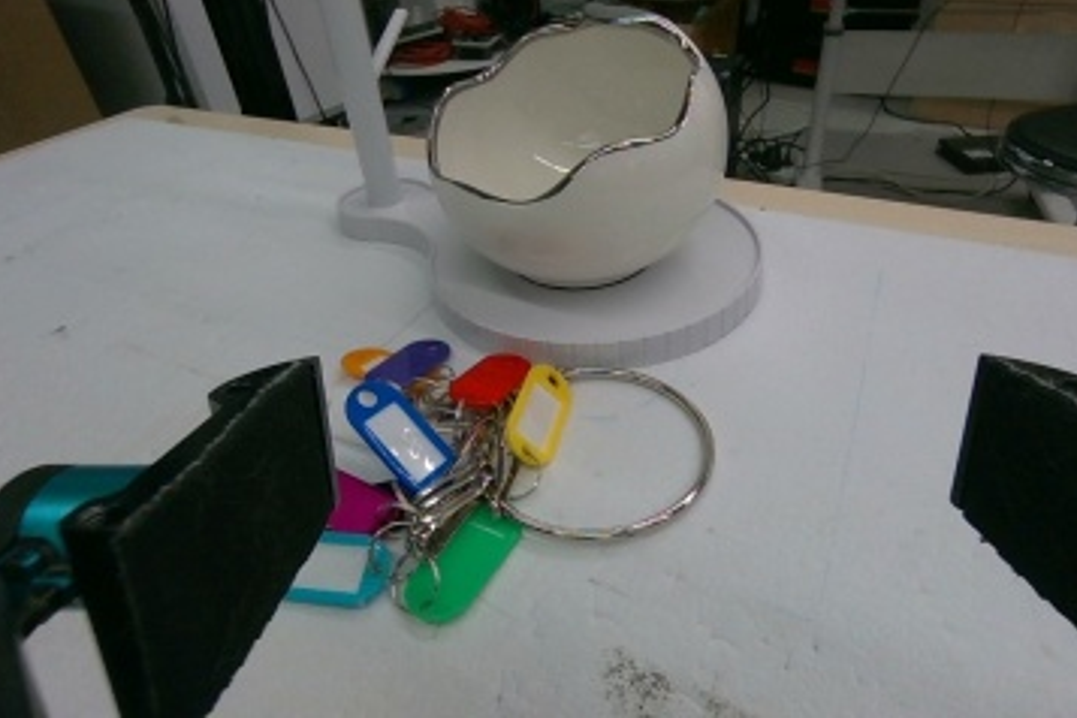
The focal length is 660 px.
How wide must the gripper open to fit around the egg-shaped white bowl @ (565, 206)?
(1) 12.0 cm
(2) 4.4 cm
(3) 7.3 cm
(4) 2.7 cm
1
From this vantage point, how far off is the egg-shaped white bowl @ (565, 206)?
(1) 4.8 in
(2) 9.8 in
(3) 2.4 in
2
